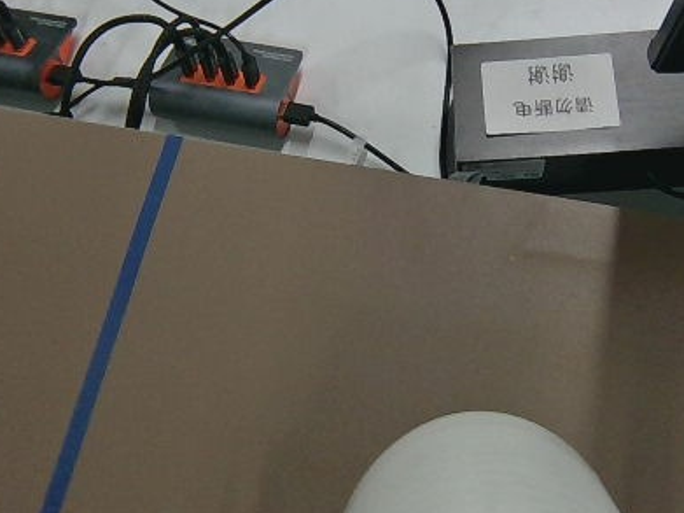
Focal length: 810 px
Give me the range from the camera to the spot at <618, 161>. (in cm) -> 47.2 centimetres
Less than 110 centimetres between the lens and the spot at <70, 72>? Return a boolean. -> true
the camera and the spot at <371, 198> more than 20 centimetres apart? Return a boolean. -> true
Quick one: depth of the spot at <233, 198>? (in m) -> 0.455 metres
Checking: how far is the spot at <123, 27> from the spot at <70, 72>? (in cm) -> 9.4 centimetres
